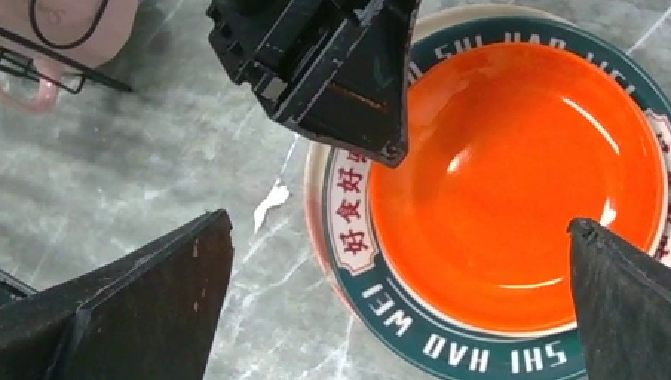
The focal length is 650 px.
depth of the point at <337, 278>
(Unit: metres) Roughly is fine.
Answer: around 0.36 metres
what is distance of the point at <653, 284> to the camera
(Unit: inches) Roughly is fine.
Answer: around 4 inches
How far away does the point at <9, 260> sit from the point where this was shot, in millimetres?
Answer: around 493 millimetres
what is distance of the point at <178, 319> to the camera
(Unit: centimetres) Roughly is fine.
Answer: around 13 centimetres
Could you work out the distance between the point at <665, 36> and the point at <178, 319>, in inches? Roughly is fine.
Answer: around 13 inches
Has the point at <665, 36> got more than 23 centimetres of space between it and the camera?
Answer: yes
